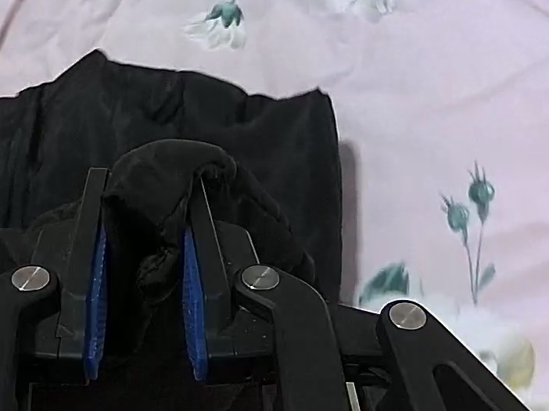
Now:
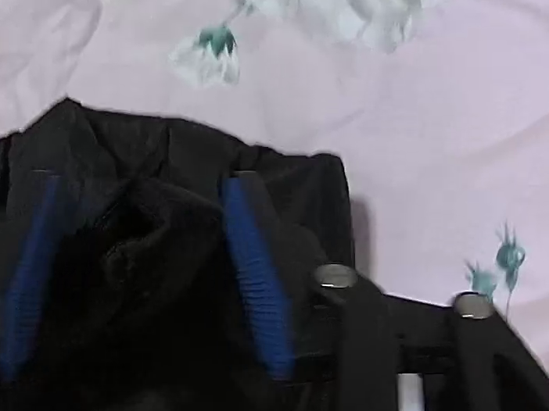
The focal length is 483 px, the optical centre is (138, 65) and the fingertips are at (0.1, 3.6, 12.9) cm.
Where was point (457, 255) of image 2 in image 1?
[434, 190]
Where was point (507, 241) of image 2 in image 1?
[477, 179]
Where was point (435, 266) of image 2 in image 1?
[415, 199]
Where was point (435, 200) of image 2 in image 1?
[413, 143]
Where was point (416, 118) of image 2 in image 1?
[396, 75]
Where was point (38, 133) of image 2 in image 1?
[70, 78]
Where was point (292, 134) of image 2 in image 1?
[289, 87]
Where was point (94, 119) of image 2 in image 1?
[119, 69]
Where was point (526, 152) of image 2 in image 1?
[493, 104]
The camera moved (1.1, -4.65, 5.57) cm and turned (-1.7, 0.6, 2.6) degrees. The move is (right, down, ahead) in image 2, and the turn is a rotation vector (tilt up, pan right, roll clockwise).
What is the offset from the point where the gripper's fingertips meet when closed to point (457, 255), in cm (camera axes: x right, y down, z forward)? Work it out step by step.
Same point in image 1: (434, 190)
Lens distortion: too large to triangulate
Estimated depth ≈ 22.6 cm
Right of the camera ≈ 19.1 cm
Down from the camera ≈ 11.4 cm
From the fingertips = (right, down, depth) - fingertips = (19.1, 11.4, 22.6) - (0.1, 3.6, 12.9) = (19.0, 7.8, 9.7) cm
Is that point where the fingertips would close? no
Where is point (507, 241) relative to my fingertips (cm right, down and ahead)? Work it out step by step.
Same point in image 1: (477, 179)
Lens distortion: too large to triangulate
Estimated depth ≈ 21.1 cm
Right of the camera ≈ 22.0 cm
Down from the camera ≈ 10.5 cm
From the fingertips = (right, down, depth) - fingertips = (22.0, 10.5, 21.1) - (0.1, 3.6, 12.9) = (21.9, 6.9, 8.2) cm
Is that point where the fingertips would close? no
